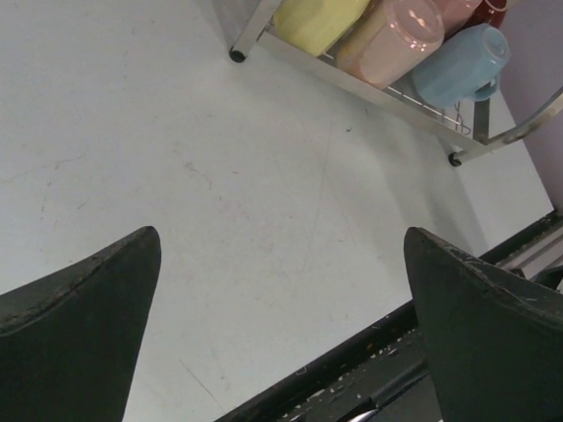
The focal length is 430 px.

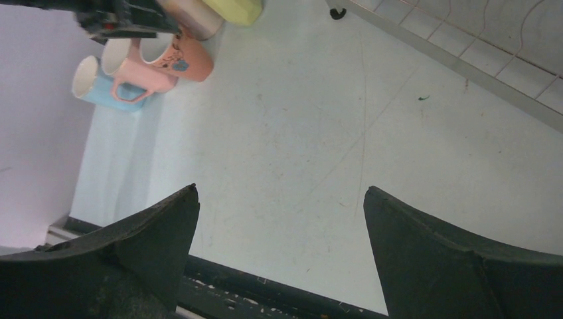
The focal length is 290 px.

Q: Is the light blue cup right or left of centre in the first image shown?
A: right
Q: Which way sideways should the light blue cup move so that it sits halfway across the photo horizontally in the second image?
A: right
